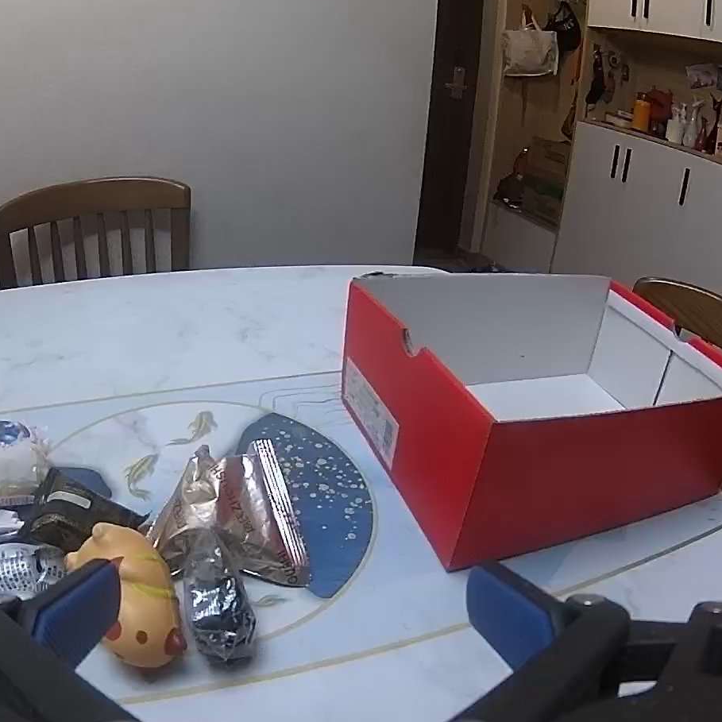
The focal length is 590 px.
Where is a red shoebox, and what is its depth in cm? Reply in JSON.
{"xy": [563, 389], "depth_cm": 53.8}
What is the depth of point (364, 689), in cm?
27.8
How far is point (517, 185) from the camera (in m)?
2.779
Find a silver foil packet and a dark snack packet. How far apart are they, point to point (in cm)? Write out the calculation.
Silver foil packet: pixel (237, 496), depth ≈ 33.2 cm
Dark snack packet: pixel (219, 611), depth ≈ 27.7 cm
Offset in the image plane ≈ 5.1 cm
Depth offset = 33.2 − 27.7 = 5.5 cm
Distance = √(offset in the image plane² + depth offset²) = √(5.1² + 5.5²) = 7.5 cm
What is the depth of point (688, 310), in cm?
82.3
